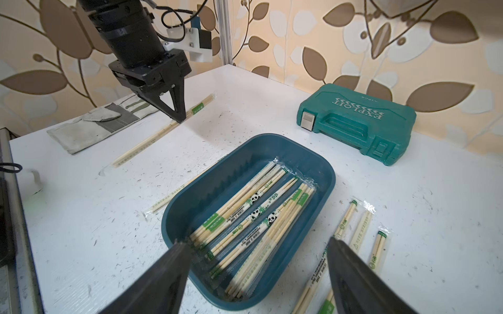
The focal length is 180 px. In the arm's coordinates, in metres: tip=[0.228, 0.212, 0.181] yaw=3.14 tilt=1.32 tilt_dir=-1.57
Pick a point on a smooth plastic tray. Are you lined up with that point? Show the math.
Smooth plastic tray: at (200, 200)
Going straight down, the gripper lands at: (255, 304)
Offset right in the image ≈ -0.090 m
Offset up in the image ≈ 0.130 m
Image right, in the arm's axes = (cos(yaw), sin(yaw)) = (cos(3.14), sin(3.14)) = (-1.000, 0.002)
Image up, in the arm's axes = (-sin(yaw), cos(yaw)) = (-0.002, -1.000)
Move = offset right × image right + offset up × image up = -0.090 × (-1.000, 0.002) + 0.130 × (-0.002, -1.000) = (0.090, -0.130) m
Goal = tip + move = (0.228, 0.212) + (0.090, -0.130) = (0.318, 0.082) m
Length of the move = √(0.090² + (-0.130)²) = 0.158 m
Lined up (within 0.02 m)? 0.158 ≥ 0.02, so no
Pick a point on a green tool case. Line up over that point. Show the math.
Green tool case: at (369, 122)
Going straight down, the gripper lands at: (255, 304)
Offset right in the image ≈ 0.260 m
Offset up in the image ≈ 0.315 m
Image right, in the arm's axes = (cos(yaw), sin(yaw)) = (cos(3.14), sin(3.14)) = (-1.000, 0.002)
Image up, in the arm's axes = (-sin(yaw), cos(yaw)) = (-0.002, -1.000)
Move = offset right × image right + offset up × image up = 0.260 × (-1.000, 0.002) + 0.315 × (-0.002, -1.000) = (-0.261, -0.314) m
Goal = tip + move = (0.228, 0.212) + (-0.261, -0.314) = (-0.033, -0.102) m
Length of the move = √((-0.261)² + (-0.314)²) = 0.408 m
Lined up already (within 0.02 m)? 0.408 ≥ 0.02, so no
